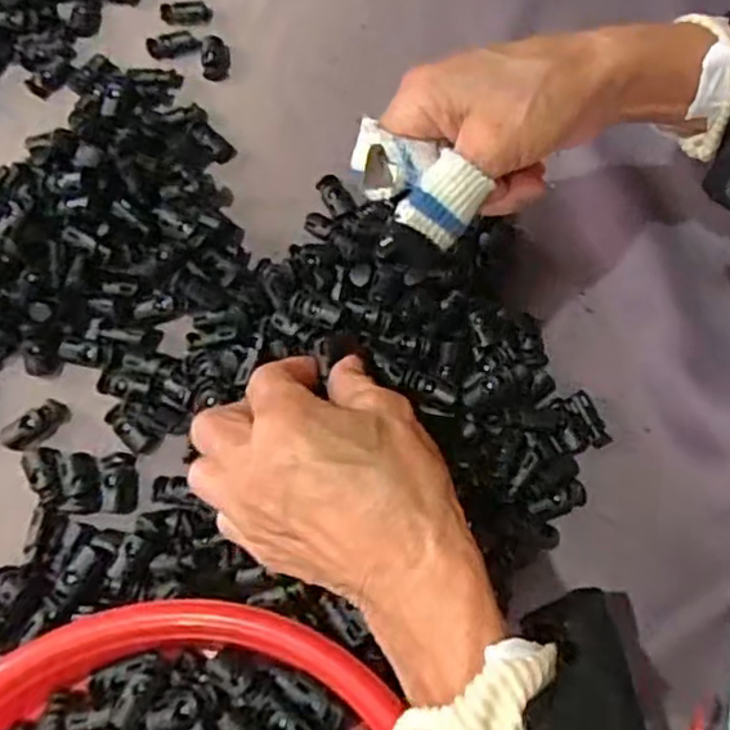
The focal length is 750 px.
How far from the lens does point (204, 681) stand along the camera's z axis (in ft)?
1.229

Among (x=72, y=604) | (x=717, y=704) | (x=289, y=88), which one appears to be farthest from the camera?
(x=289, y=88)

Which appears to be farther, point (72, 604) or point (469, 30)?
point (469, 30)

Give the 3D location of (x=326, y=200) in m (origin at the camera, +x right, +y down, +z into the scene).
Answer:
(-0.019, -0.096, 0.429)

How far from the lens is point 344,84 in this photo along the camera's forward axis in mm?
458

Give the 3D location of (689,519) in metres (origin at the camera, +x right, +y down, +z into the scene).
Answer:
(0.159, 0.074, 0.359)

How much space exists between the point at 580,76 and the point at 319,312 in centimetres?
17.0

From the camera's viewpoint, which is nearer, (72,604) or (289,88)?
(72,604)

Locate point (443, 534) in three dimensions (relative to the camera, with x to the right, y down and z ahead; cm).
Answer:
(3.1, 5.7, 28.0)

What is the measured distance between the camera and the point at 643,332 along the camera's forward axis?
0.383 m

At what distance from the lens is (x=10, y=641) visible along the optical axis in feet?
1.304

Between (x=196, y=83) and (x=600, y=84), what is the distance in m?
0.277

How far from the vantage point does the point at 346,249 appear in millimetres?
396

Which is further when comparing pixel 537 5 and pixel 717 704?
pixel 537 5

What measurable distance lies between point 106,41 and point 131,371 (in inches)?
8.43

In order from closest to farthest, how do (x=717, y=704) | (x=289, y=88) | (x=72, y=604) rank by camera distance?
(x=717, y=704), (x=72, y=604), (x=289, y=88)

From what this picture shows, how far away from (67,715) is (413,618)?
0.189 metres

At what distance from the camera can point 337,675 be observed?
35.7cm

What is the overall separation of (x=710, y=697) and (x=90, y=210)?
383 mm

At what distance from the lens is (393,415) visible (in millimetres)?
306

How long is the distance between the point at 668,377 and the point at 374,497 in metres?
0.183

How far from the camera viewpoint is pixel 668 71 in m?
0.278

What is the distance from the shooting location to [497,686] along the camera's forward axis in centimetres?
25.5
